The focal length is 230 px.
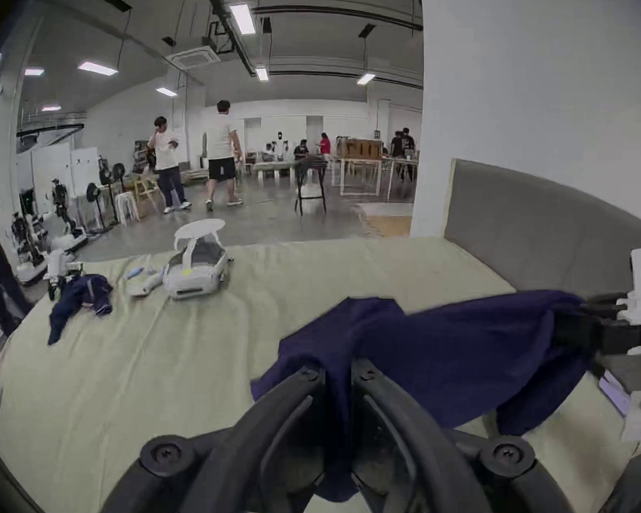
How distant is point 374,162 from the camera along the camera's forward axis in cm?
390.7

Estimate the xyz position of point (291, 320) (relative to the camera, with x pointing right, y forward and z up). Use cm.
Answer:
(-6.7, 50.8, -14.3)

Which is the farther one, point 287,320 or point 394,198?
point 394,198

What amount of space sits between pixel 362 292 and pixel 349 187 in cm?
433.4

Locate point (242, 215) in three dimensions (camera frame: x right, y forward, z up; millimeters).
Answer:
(-1128, 3214, 596)

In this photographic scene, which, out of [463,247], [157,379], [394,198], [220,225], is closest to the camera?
[157,379]

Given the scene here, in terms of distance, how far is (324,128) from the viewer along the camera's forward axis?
5.570m

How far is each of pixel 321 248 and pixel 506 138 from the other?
829 millimetres

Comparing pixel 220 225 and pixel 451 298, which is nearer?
pixel 451 298

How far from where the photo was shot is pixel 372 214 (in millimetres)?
2972

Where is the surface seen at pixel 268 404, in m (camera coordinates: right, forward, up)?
(-0.020, 0.071, -0.053)

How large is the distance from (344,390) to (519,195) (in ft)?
2.641

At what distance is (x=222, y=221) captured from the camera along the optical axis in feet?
4.234

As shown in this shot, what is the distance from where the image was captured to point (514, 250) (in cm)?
57.8

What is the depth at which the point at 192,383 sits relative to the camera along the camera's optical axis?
1.119 ft

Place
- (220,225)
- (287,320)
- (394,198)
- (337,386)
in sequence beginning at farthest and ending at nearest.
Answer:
(394,198) > (220,225) > (287,320) > (337,386)

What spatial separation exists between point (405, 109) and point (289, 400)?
706.4cm

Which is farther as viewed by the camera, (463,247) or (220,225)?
(220,225)

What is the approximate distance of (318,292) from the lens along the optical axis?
60.8 cm

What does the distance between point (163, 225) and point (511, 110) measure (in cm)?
393.3

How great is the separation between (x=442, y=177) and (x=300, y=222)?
6.531 ft

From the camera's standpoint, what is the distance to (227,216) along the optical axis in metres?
3.168

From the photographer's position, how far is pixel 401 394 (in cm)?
7.1
